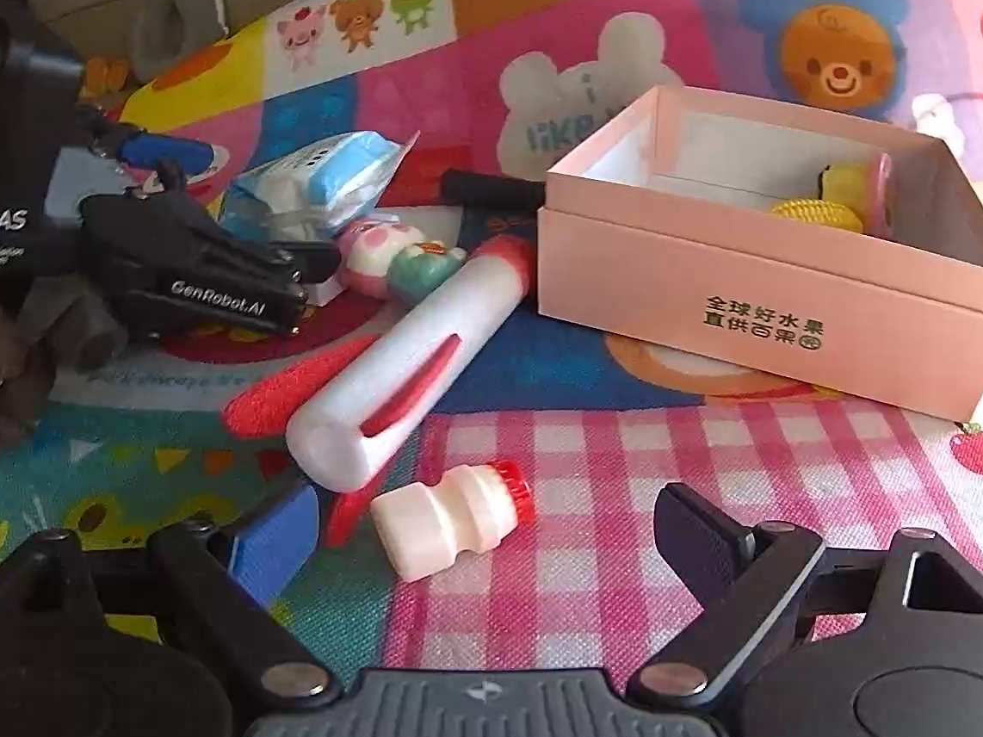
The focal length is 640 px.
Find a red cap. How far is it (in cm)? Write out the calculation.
Location: (517, 493)
Edges: (500, 459), (533, 521)
Apparent size = sqrt((533 - 500)^2 + (521 - 459)^2) = 70 px
Real size ≈ 2.2 cm
Distance = focal length * real size / apparent size = 640 * 2.2 / 70 = 20.1 cm
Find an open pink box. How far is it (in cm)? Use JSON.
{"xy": [775, 309], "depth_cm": 22.6}
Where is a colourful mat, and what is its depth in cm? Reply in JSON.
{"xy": [646, 447], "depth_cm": 21.5}
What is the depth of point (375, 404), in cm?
19.7
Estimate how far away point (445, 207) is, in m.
0.398
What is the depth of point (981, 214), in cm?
22.3
